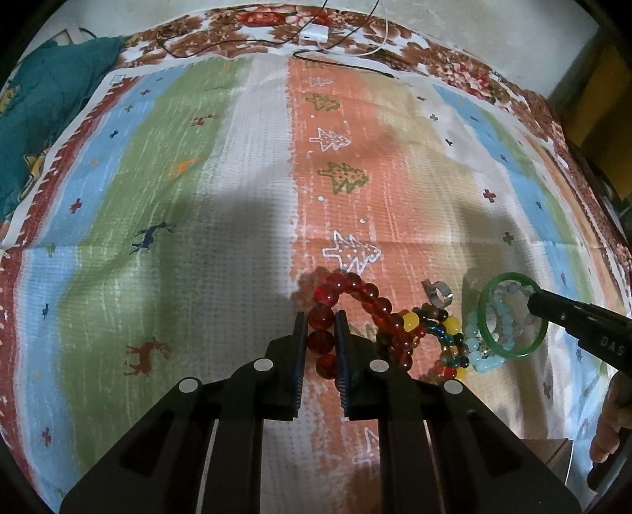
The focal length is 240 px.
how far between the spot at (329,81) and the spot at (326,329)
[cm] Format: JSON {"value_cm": 33.7}
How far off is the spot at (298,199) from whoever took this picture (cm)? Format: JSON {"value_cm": 17.4}
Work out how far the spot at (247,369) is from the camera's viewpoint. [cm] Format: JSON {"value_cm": 7.3}
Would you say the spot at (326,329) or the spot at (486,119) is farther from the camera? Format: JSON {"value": "spot at (486,119)"}
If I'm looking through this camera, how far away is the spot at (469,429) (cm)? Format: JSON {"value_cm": 4.3}
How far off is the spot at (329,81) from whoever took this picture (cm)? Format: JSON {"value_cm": 28.2}
